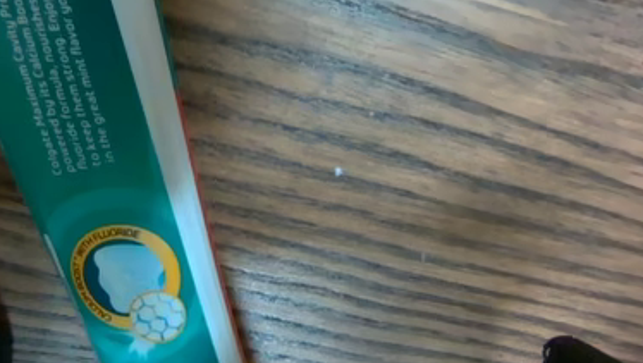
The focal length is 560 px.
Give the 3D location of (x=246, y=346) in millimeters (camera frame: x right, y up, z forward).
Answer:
(-14, -30, 101)

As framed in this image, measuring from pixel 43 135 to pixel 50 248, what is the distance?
0.63 inches

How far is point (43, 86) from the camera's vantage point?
0.066 meters

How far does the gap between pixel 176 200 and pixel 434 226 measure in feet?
0.157

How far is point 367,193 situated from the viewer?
95 mm

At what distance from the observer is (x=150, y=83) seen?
69 millimetres

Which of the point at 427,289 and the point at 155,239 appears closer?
the point at 155,239

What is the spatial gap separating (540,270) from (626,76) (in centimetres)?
3.8

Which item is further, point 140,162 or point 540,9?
point 540,9

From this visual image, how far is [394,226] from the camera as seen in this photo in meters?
0.099

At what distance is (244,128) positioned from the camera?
0.087 metres

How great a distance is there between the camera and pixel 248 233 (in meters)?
0.093

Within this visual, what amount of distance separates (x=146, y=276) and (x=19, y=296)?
0.103 feet

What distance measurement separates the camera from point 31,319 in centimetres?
9.1

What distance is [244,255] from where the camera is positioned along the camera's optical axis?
9.5cm

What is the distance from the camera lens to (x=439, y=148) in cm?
9.5

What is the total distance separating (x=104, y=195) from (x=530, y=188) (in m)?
0.072

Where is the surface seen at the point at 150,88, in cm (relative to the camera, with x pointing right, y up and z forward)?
(-2.2, 1.2, 6.9)

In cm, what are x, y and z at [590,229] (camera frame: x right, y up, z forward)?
(4.9, -0.9, 10.8)

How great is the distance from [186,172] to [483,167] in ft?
0.169
